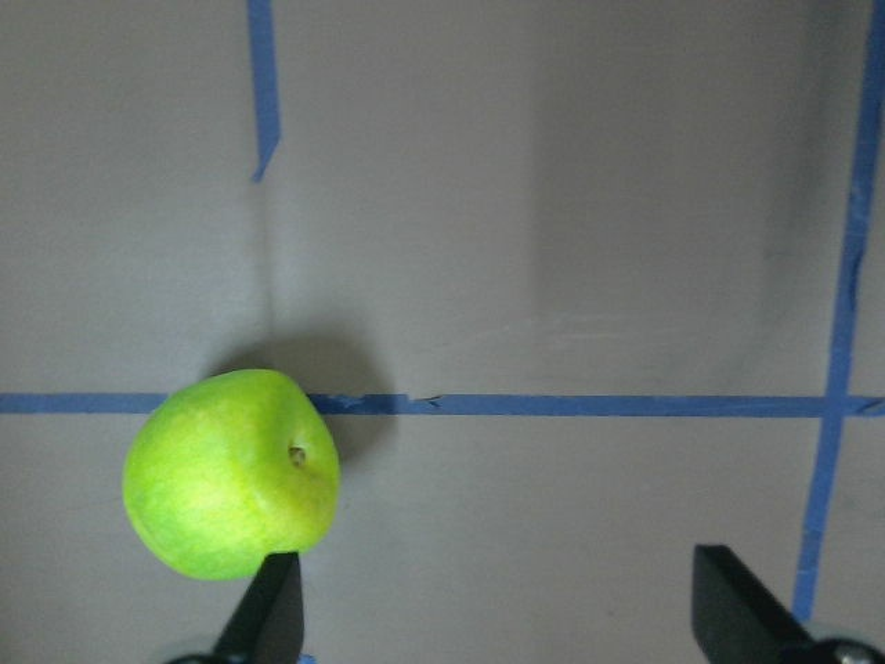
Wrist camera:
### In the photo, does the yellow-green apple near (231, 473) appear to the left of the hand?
Yes

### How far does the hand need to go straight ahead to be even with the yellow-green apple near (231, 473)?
7.8 cm or so.

